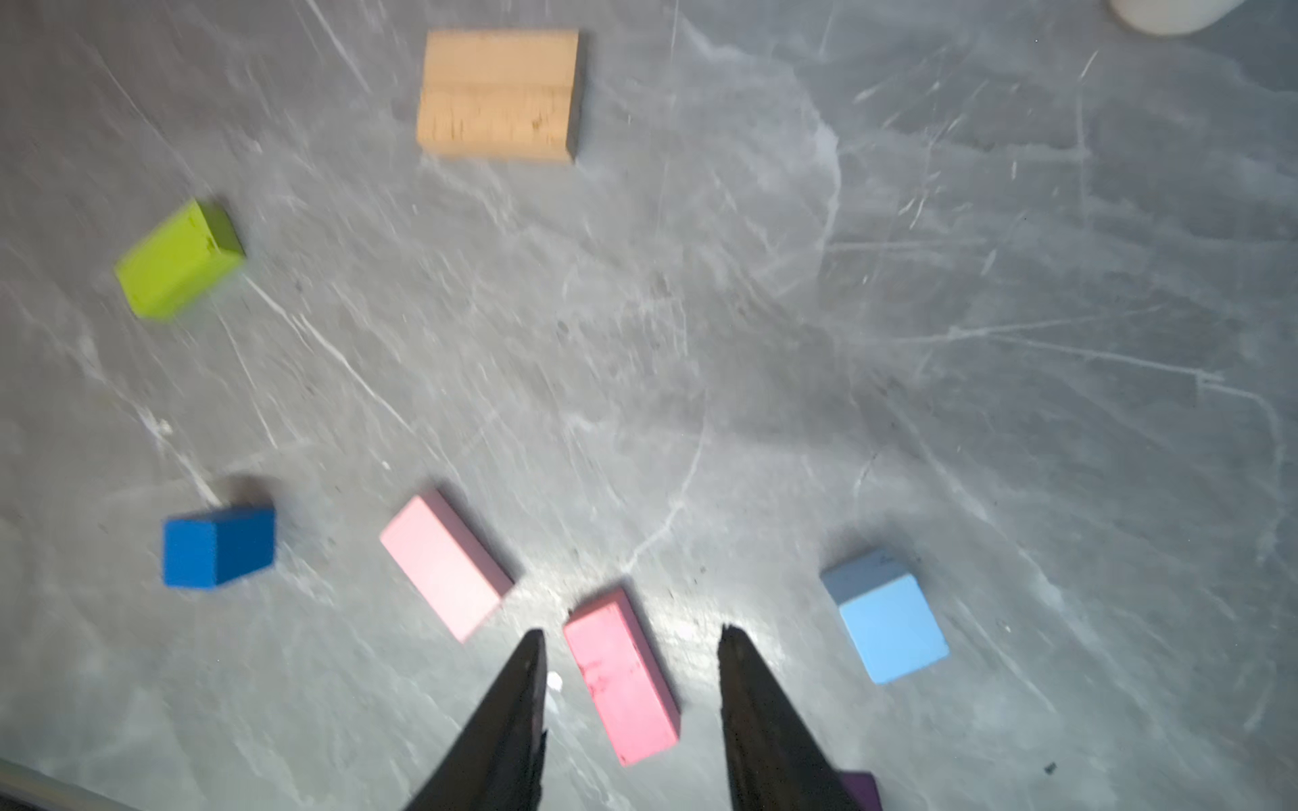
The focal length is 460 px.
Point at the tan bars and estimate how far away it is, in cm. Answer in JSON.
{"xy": [498, 95], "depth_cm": 21.0}
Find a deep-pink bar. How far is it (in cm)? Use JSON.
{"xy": [620, 676], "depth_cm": 19.8}
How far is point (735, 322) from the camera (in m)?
0.206
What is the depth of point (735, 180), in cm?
20.7
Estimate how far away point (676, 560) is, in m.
0.209
